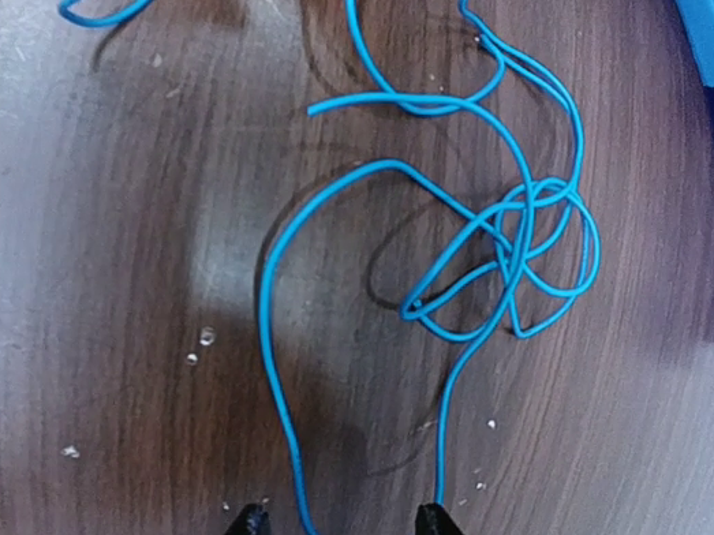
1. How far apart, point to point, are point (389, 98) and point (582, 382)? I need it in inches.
I get 4.7 in.
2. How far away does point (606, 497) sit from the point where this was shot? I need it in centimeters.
Depth: 16.9 cm.
